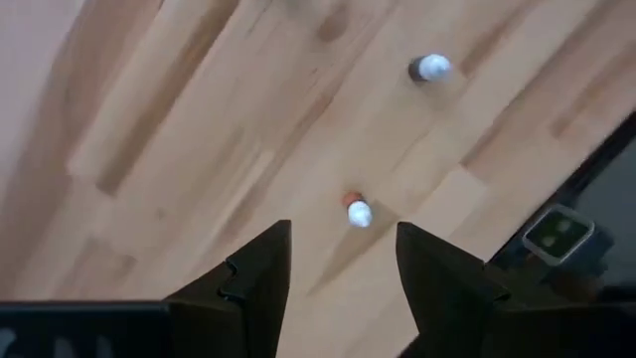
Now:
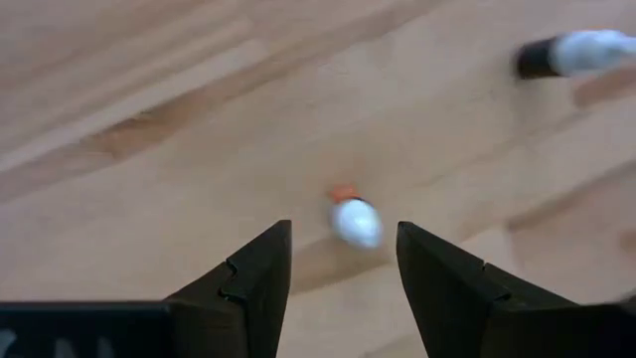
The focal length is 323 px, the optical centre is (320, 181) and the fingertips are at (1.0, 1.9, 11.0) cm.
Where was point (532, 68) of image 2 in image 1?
[418, 77]
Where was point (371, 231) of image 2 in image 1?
[365, 218]
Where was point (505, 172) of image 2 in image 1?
[441, 136]
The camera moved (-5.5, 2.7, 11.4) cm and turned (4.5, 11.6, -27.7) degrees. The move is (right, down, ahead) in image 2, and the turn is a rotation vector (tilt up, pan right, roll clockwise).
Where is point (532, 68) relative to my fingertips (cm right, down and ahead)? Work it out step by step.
In image 1: (418, 77)
Lens distortion: small
Corrected for the turn = (418, 77) rotated by (-4.5, -11.6, 27.7) degrees = (380, 146)
Parallax in x = 380 − 532 = -152 px
Pixels from centre = 380 − 320 = 60 px
Depth = (focal length × move right − pixels from centre × move ahead) / parallax = (323 × (-5.5) − 60 × 11.4) / (-152) = (-1776.5 − 684) / (-152) = -2460.5 / (-152) = 16.2 cm
Right of the camera ≈ 10.8 cm
Down from the camera ≈ -5.8 cm
Offset = (right, down, depth) − fingertips = (10.8, -5.8, 16.2) − (1.0, 1.9, 11.0) = (9.8, -7.7, 5.2) cm
Is that point where the fingertips would close? no
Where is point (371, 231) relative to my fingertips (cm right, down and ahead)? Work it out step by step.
In image 1: (365, 218)
Lens distortion: small
Corrected for the turn = (365, 218) rotated by (-4.5, -11.6, 27.7) degrees = (273, 244)
Parallax in x = 273 − 371 = -98 px
Pixels from centre = 273 − 320 = -47 px
Depth = (focal length × move right − pixels from centre × move ahead) / parallax = (323 × (-5.5) − (-47) × 11.4) / (-98) = (-1776.5 − (-535.8)) / (-98) = -1240.7 / (-98) = 12.7 cm
Right of the camera = (x − centre x) × depth / focal length = (371 − 320) × 12.7 / 323 = 2.0 cm
Down from the camera = (y − centre y) × depth / focal length = (231 − 181) × 12.7 / 323 = 2.0 cm
Offset = (right, down, depth) − fingertips = (2.0, 2.0, 12.7) − (1.0, 1.9, 11.0) = (1.0, 0.1, 1.7) cm
Is that point where the fingertips would close? no
